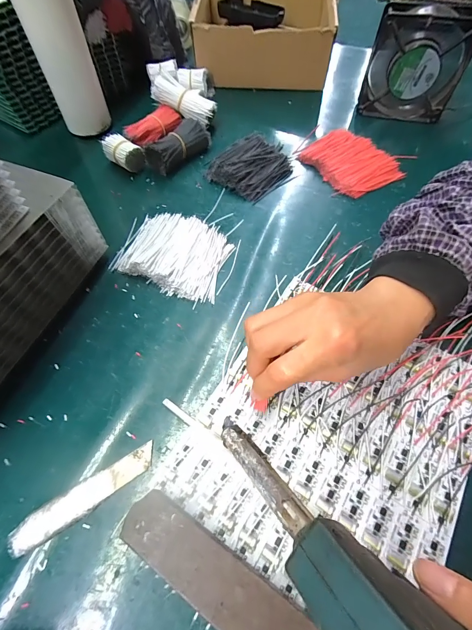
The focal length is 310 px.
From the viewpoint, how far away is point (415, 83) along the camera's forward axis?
16.46 inches

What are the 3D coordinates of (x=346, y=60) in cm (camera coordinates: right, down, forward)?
(20.2, -46.5, 56.0)

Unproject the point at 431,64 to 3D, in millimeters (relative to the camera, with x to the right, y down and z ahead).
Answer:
(256, -326, 400)

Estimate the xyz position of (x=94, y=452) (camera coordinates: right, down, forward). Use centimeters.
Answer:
(-11.1, 10.8, 24.1)

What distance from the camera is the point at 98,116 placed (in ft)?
1.494

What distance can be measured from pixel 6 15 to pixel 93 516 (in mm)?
572

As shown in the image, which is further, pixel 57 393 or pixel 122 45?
pixel 122 45

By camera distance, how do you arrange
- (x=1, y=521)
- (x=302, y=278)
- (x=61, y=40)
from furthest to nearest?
(x=61, y=40) > (x=302, y=278) > (x=1, y=521)

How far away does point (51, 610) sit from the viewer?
0.643ft

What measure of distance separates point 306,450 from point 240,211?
0.906ft

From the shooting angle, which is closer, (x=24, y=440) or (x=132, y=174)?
(x=24, y=440)

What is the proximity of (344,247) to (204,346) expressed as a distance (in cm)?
19.5

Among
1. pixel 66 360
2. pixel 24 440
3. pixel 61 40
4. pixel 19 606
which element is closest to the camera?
pixel 19 606

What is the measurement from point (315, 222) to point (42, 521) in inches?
14.89

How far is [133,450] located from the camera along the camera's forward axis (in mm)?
241

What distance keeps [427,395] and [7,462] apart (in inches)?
13.58

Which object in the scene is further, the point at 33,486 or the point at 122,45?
the point at 122,45

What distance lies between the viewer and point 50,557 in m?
0.208

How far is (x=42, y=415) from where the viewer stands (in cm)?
25.6

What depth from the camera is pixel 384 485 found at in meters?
0.230

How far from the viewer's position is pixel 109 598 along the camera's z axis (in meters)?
0.199

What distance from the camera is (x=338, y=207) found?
38.0 cm

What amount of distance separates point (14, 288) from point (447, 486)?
0.378m
